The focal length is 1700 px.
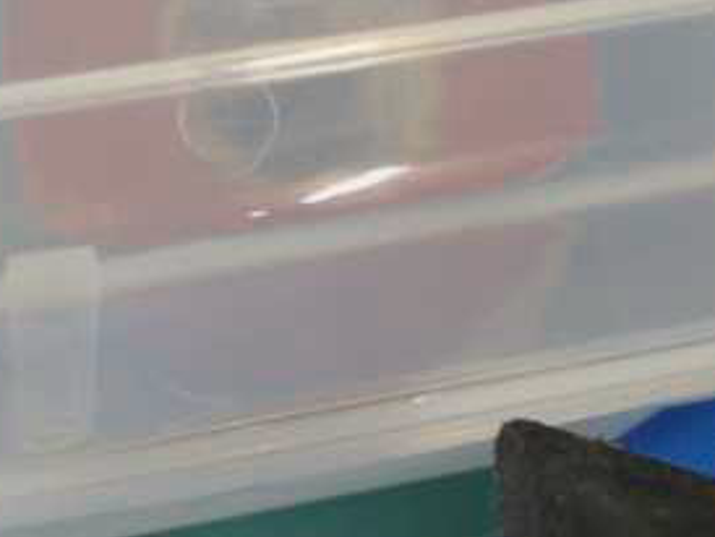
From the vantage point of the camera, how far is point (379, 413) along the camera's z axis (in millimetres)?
220

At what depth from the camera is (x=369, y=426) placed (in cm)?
21.9

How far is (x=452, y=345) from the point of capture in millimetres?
218

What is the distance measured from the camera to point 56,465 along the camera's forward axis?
0.214 metres

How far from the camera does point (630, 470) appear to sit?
134mm

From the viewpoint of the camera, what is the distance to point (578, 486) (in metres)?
0.132

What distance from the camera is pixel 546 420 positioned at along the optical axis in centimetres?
22.9
